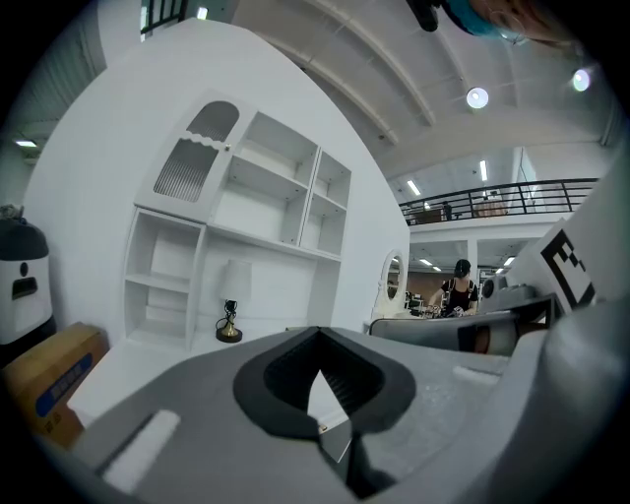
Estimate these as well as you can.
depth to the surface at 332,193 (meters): 1.04
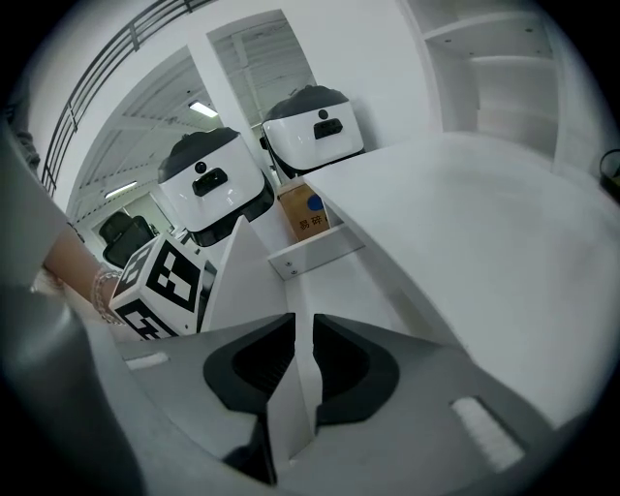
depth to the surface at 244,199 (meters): 0.67
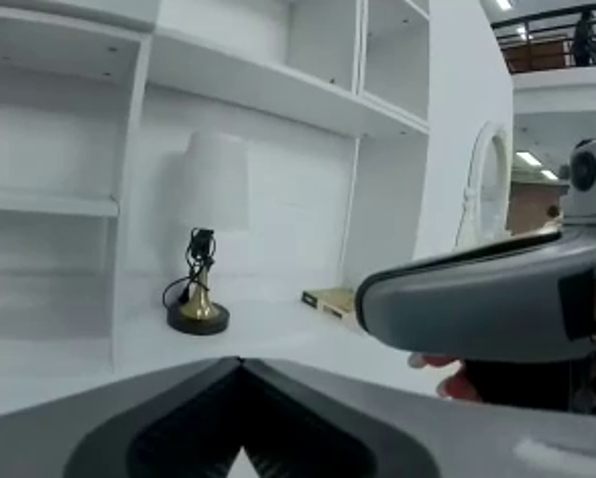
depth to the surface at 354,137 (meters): 0.94
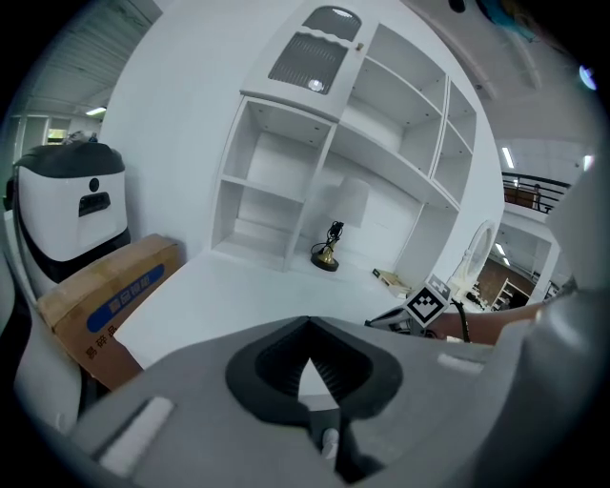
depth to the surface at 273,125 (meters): 0.43
